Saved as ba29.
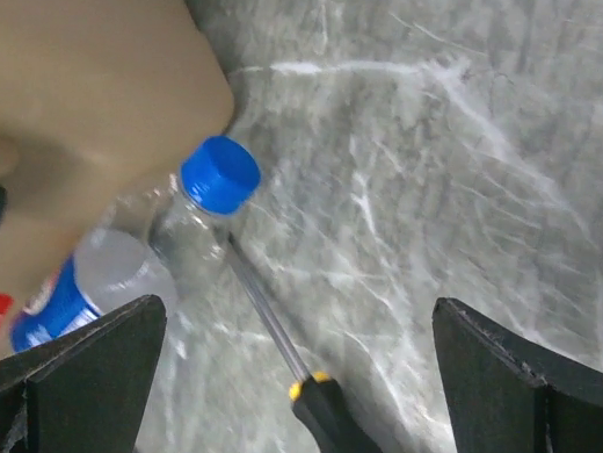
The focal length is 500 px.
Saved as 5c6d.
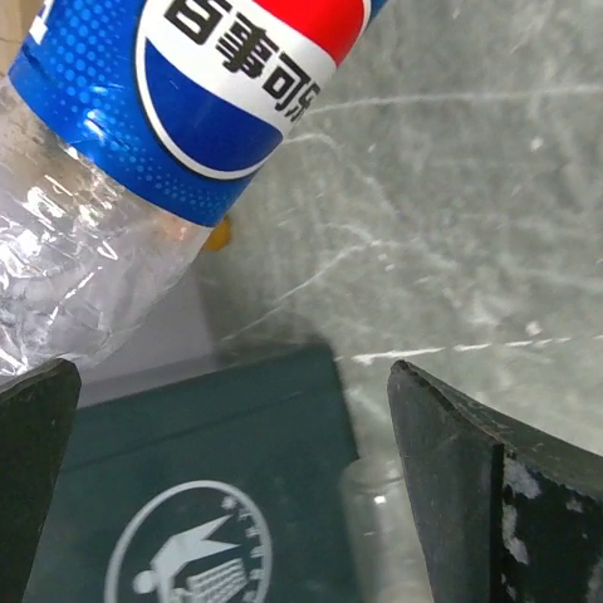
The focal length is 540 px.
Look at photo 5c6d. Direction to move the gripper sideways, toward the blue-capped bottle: left.
